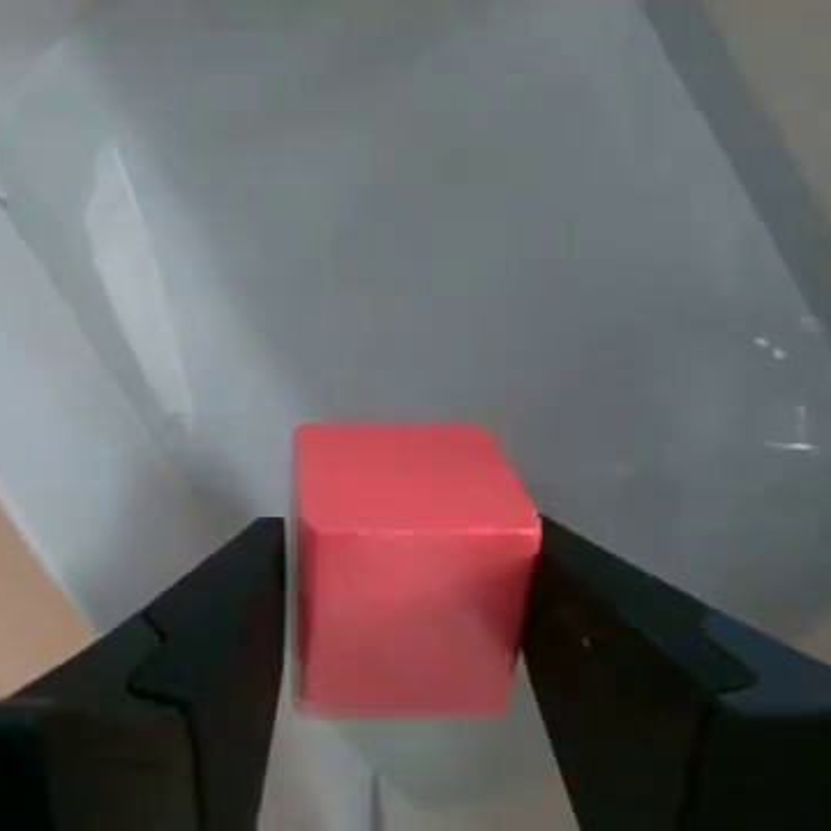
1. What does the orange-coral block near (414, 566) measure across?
around 29 millimetres
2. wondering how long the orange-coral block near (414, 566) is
around 43 millimetres
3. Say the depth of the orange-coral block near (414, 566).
around 91 millimetres
